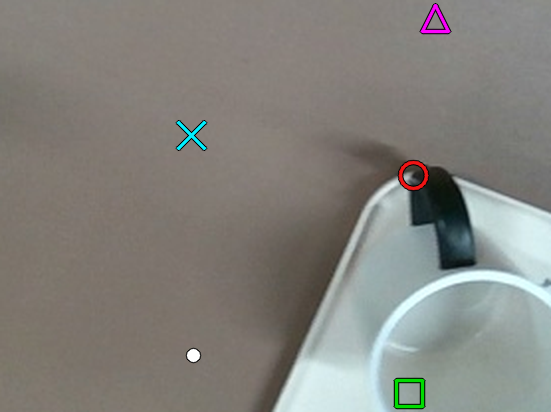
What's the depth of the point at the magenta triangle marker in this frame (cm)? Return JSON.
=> {"answer_cm": 38.4}
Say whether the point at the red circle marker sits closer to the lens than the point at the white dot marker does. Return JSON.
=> {"answer": true}
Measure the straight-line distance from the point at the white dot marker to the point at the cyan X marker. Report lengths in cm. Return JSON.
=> {"answer_cm": 12.7}
